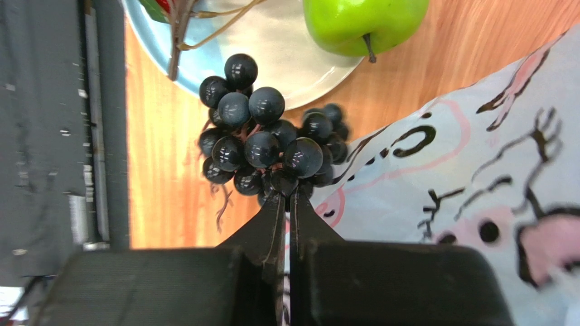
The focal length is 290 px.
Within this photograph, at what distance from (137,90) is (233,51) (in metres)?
0.10

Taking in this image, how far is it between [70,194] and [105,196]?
33 millimetres

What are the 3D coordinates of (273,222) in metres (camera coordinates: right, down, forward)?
(-0.004, 0.020, 0.098)

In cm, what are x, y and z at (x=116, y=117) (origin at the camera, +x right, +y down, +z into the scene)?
(-16.0, -4.2, 27.4)

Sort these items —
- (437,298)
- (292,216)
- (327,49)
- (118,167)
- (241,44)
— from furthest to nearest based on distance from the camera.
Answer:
(118,167) > (241,44) > (327,49) > (292,216) > (437,298)

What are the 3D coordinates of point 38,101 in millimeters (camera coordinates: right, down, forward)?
(-227, -56, 265)

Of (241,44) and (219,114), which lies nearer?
(219,114)

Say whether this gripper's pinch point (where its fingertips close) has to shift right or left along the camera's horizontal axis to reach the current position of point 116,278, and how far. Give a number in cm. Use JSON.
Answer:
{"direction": "left", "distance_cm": 1.8}

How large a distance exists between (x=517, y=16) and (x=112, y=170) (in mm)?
385

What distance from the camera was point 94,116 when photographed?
273mm

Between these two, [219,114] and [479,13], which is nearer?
[219,114]

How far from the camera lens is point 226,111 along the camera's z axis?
0.462 feet

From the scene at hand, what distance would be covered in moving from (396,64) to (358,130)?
64mm

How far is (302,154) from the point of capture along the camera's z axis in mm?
132

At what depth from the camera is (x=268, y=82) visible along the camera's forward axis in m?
0.25

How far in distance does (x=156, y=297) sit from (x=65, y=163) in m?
0.33

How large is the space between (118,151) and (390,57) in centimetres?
26.6

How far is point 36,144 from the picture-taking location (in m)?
0.28

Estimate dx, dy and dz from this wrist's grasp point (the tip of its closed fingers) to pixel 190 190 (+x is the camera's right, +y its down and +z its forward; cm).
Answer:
(-9.4, 1.1, 14.0)

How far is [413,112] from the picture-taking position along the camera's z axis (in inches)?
10.12

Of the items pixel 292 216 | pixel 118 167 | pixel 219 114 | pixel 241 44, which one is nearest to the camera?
pixel 292 216

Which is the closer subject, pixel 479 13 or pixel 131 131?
pixel 479 13

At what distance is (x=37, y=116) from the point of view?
26.9 cm

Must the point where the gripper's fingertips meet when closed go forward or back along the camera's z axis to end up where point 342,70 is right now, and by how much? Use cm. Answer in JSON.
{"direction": "forward", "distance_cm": 9.1}

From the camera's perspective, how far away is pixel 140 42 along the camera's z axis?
0.818 feet

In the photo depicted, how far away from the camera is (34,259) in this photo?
0.32 metres

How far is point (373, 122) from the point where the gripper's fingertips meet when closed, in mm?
146
